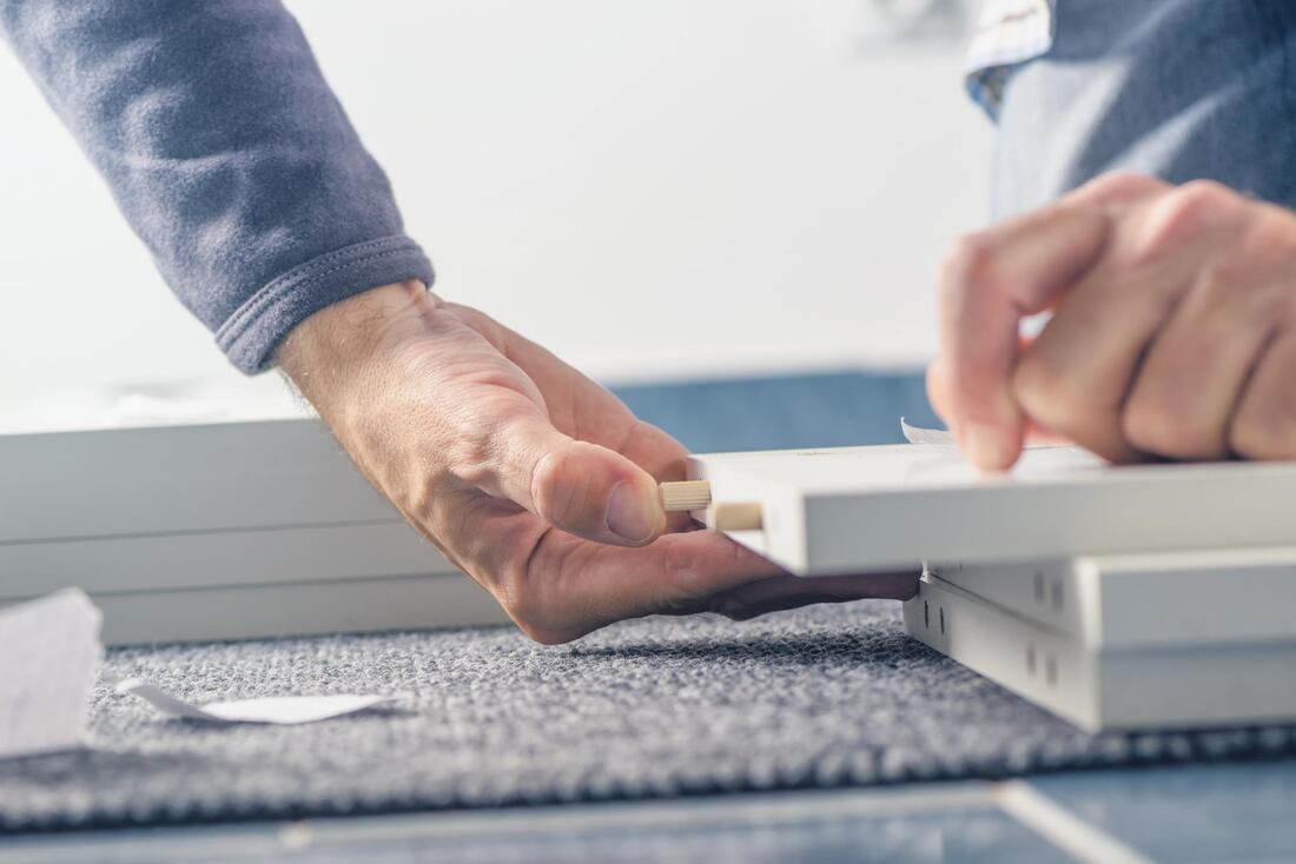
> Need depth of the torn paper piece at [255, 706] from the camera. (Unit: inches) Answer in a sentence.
The z-distance from the camera to the torn paper piece at [255, 706] is 26.2in.
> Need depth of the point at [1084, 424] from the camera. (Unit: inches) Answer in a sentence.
The z-distance from the camera to the point at [1084, 424] is 24.5in.
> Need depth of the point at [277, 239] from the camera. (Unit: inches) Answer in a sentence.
The z-distance from the camera to the point at [277, 239] is 34.7in.
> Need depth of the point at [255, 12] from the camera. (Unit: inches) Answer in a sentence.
The z-distance from the camera to the point at [255, 12] is 37.0in.
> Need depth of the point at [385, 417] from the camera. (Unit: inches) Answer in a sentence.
The z-distance from the camera to the point at [385, 417] is 34.2in.
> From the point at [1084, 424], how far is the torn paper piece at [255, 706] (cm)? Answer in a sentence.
The point at [1084, 424] and the torn paper piece at [255, 706] are 28.8cm apart.
